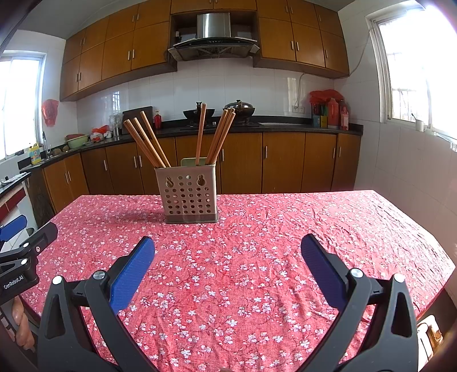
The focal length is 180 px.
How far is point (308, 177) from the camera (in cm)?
163.5
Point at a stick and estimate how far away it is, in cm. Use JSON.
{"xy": [164, 158], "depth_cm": 35.0}
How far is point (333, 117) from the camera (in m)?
1.586
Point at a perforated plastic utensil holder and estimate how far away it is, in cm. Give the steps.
Pixel: (188, 189)
Endpoints: (160, 196), (216, 193)
Size in pixels = sqrt((216 - 160)^2 + (196 - 193)^2) = 56 px
True size ≈ 12.8 cm
Distance = focal length * true size / size in pixels = 180 * 12.8 / 56 = 41.1 cm
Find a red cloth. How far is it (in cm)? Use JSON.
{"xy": [229, 293], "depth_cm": 23.2}
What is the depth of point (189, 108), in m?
1.858
